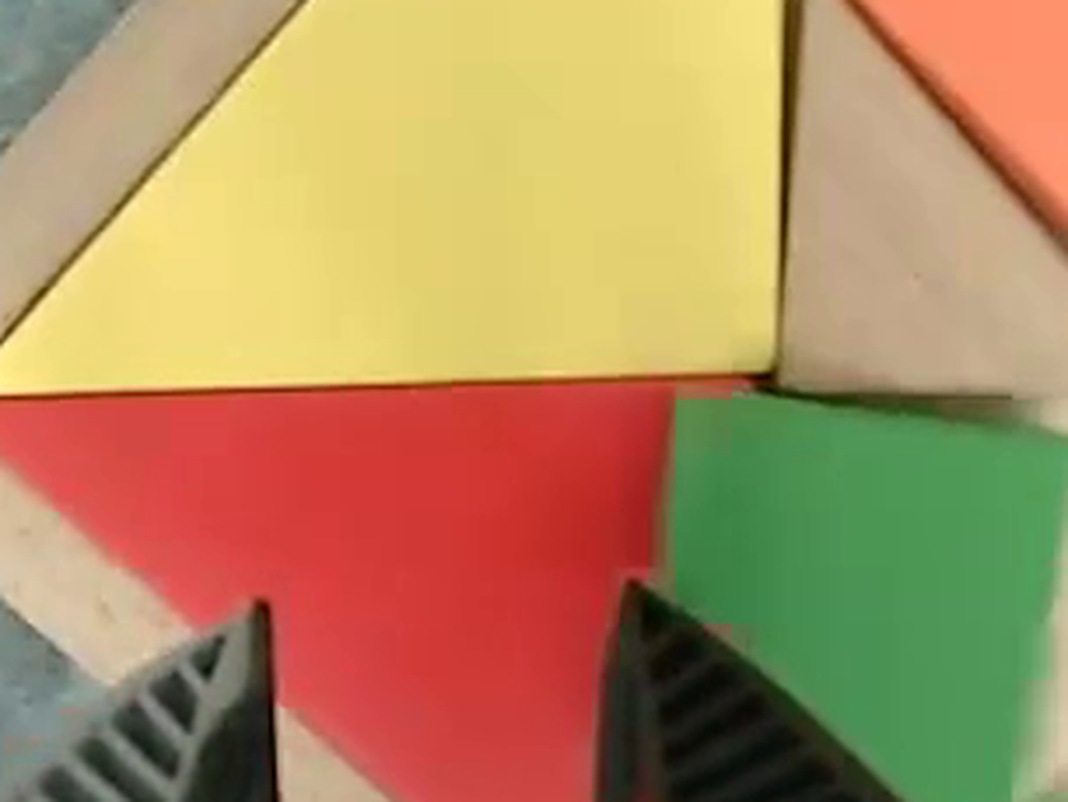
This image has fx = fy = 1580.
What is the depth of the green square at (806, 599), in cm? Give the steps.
True span: about 3.4 cm
Endpoints: (660, 579), (1052, 634)
Span in pixels = sqrt((1052 - 660)^2 + (634 - 579)^2) = 396 px
Depth = focal length * true span / span in pixels = 1580 * 3.4 / 396 = 13.6 cm
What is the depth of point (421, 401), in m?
0.134
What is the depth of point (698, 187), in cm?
13.1
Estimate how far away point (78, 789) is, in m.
0.101
